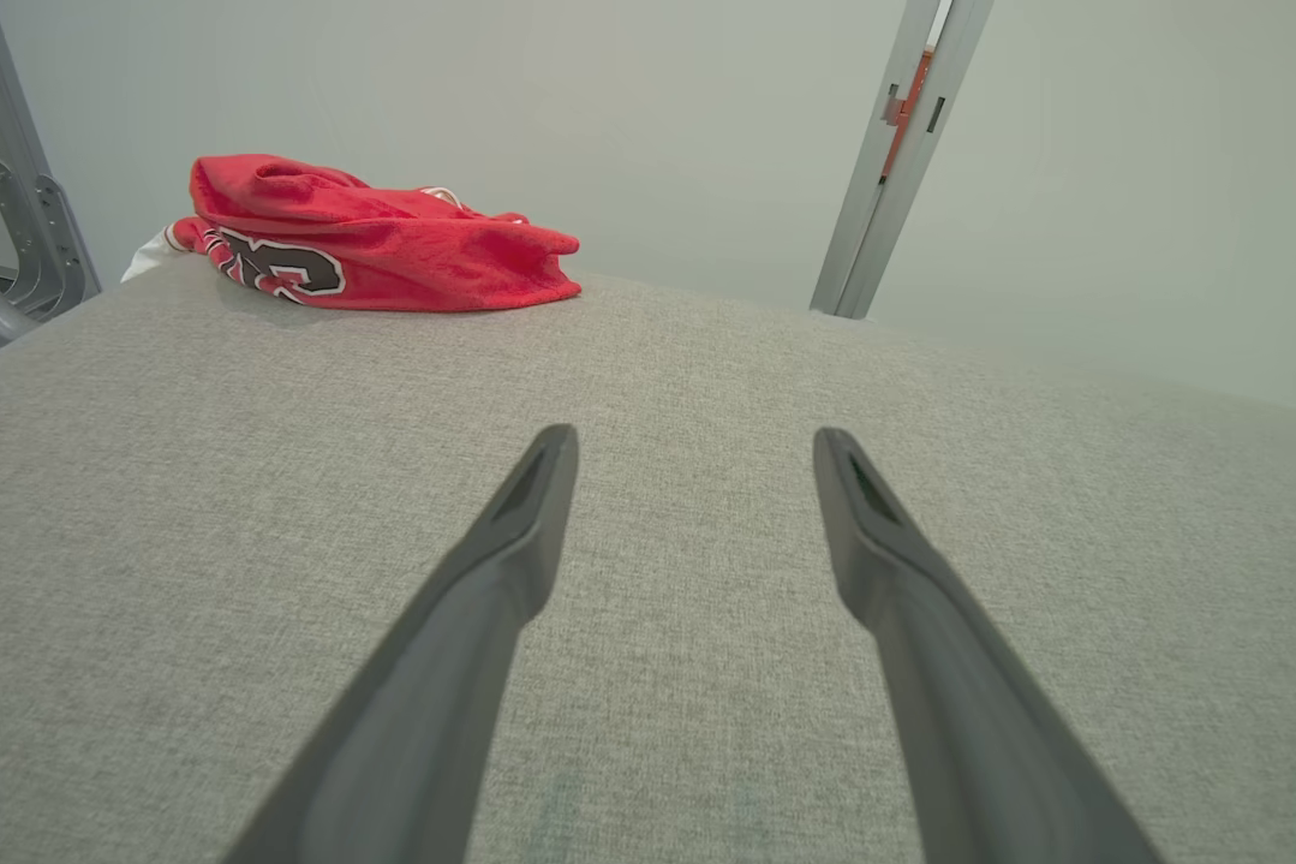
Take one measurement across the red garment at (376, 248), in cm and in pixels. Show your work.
Actual span ≈ 6.5 cm
Edges: (362, 308), (390, 190)
Span in pixels = sqrt((390 - 362)^2 + (308 - 190)^2) = 121 px
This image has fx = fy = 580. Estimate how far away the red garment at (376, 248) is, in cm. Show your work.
Distance from the camera = focal length * actual span / span in pixels = 580 * 6.5 / 121 = 31.2 cm
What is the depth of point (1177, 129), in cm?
59.4
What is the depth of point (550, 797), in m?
0.149
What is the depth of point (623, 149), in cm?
64.1
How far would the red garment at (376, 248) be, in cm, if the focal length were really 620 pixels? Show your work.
Distance from the camera = focal length * actual span / span in pixels = 620 * 6.5 / 121 = 33.3 cm
